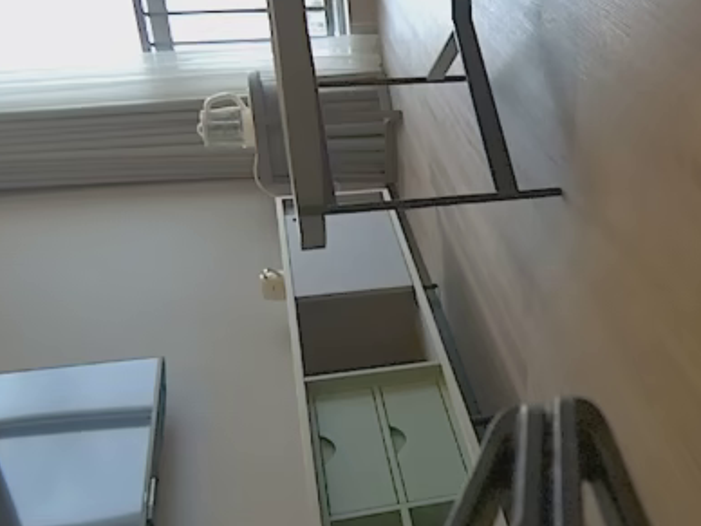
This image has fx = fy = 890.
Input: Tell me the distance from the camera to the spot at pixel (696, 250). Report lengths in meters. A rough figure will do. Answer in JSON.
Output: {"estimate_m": 1.0}
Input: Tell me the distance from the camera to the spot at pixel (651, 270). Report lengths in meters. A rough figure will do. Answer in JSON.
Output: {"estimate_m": 1.2}
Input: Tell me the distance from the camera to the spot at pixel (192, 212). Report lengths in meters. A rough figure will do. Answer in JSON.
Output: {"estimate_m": 3.7}
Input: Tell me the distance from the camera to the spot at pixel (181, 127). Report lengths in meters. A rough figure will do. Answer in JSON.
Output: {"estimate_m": 3.8}
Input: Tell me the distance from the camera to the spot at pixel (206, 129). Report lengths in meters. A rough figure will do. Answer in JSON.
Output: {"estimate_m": 3.6}
